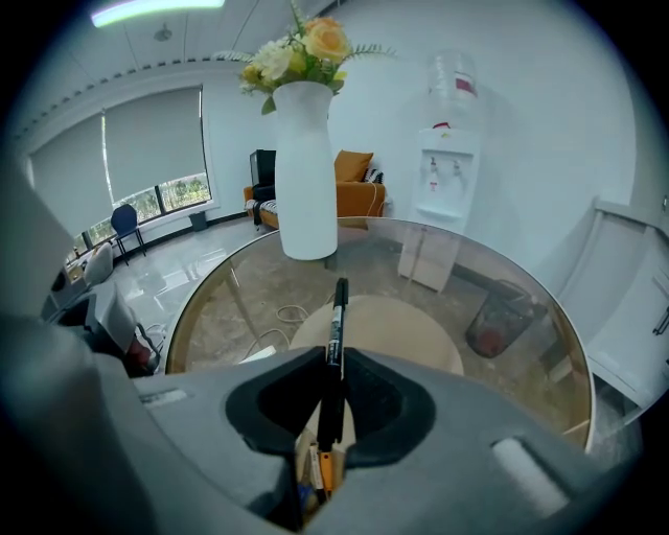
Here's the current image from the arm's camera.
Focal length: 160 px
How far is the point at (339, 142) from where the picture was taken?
1290 millimeters
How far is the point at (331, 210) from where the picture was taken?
217 millimeters
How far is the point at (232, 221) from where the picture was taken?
2513 millimeters
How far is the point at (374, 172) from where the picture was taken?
1136 millimeters
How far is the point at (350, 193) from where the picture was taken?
955 millimeters
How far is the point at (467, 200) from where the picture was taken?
564 millimeters
